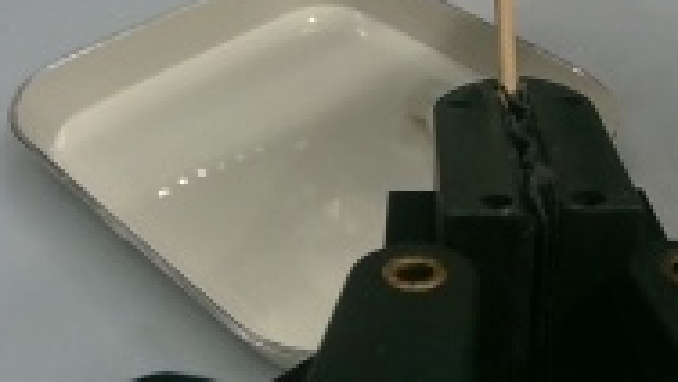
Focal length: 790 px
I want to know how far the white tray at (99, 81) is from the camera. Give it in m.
0.27 meters
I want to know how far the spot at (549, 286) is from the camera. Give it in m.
0.08 meters
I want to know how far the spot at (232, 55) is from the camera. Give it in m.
0.30 meters
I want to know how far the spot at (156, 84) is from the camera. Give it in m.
0.28 meters
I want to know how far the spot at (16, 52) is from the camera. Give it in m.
0.30 meters
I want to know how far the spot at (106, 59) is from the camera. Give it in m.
0.27 meters
